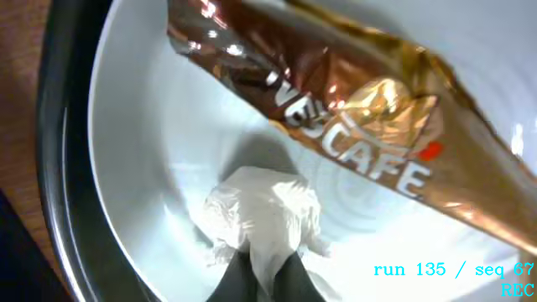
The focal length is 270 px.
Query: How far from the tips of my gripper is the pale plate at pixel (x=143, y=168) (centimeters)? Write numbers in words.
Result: six centimetres
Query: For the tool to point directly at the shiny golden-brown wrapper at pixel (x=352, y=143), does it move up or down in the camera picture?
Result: up
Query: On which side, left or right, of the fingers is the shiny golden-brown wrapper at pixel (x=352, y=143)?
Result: right
